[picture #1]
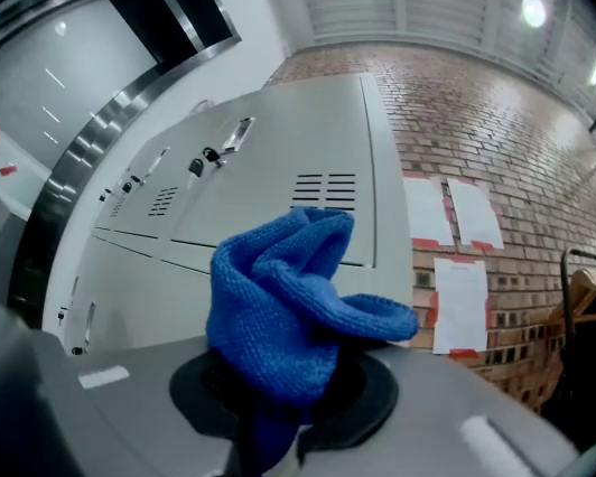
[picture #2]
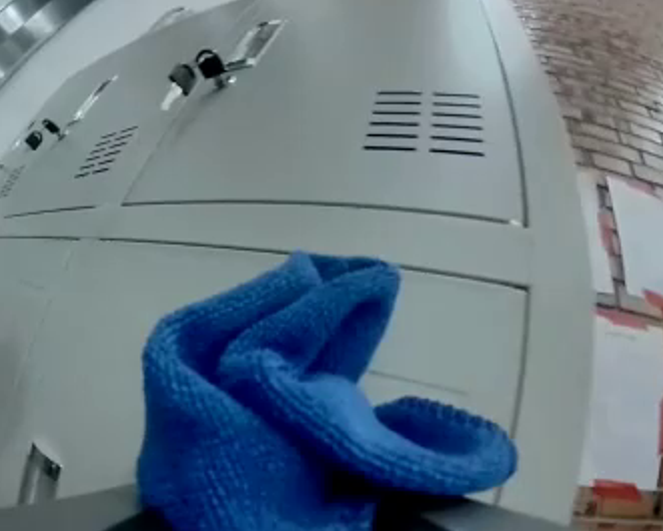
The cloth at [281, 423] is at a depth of 5 centimetres.
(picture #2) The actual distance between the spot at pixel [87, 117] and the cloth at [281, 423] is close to 50 centimetres.
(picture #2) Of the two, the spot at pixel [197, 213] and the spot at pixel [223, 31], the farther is the spot at pixel [223, 31].
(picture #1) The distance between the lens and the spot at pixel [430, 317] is 42 centimetres.
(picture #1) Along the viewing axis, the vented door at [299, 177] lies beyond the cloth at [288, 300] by 13 centimetres.
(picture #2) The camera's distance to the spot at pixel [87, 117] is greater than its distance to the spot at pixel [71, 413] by 21 centimetres.
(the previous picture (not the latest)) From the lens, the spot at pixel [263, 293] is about 6 centimetres away.
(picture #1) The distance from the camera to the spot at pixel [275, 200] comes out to 19 centimetres.
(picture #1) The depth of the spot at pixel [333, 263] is 9 centimetres.
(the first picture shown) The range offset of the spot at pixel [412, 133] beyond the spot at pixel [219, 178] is 51 centimetres.
